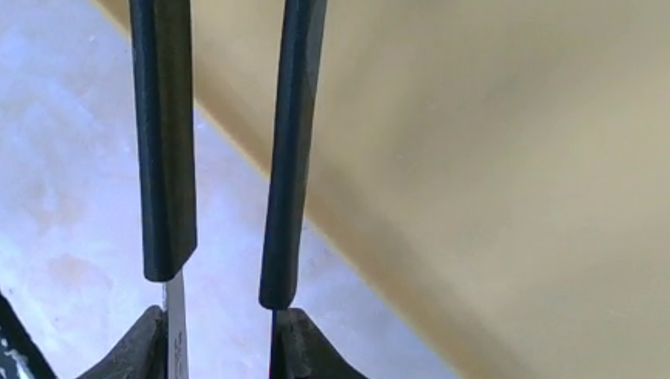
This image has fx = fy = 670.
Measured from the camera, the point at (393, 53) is 19.0 centimetres away.
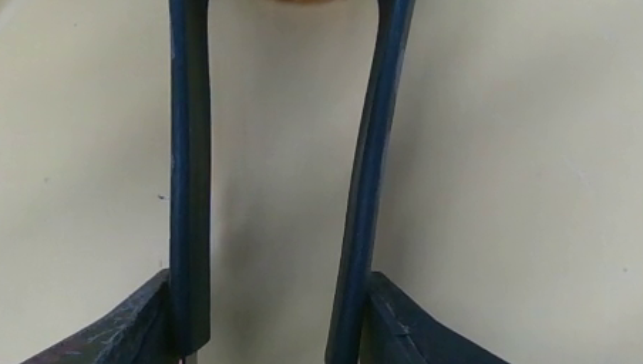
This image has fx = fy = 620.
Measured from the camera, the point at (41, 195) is 15.6 centimetres away.
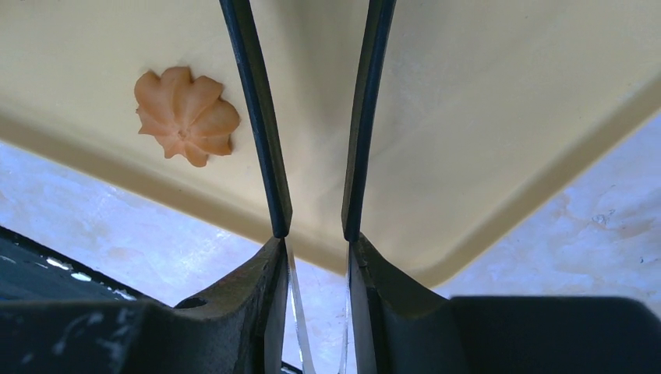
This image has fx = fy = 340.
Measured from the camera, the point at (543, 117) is 15.2 centimetres away.
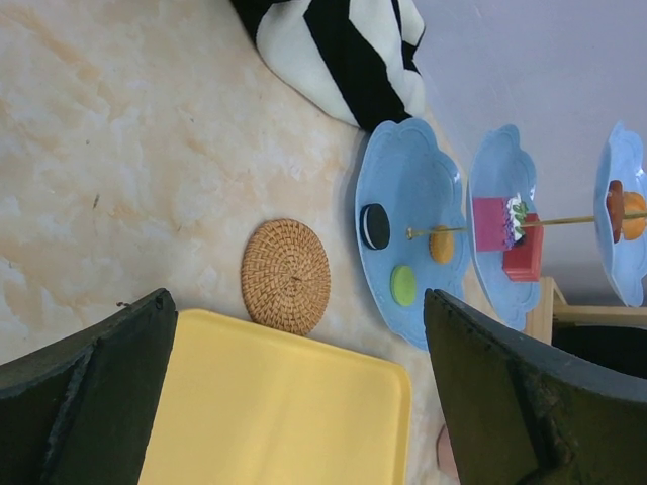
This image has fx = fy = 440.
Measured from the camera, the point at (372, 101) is 42.8 centimetres away.
